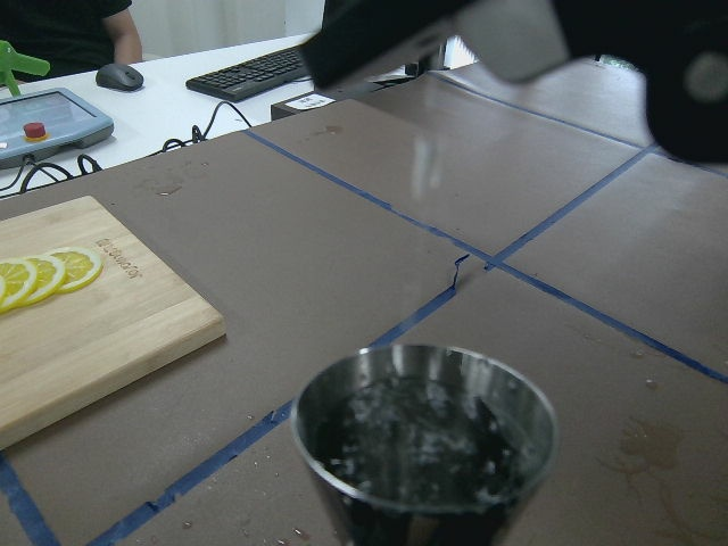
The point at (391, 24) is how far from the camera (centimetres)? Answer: approximately 7.6 cm
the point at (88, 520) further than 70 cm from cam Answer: no
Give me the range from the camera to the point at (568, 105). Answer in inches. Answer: approximately 34.4 in
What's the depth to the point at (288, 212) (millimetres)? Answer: approximately 547 mm
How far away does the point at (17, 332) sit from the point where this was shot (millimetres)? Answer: approximately 363 mm
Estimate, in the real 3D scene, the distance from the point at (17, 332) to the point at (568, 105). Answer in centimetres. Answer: approximately 83.4 cm
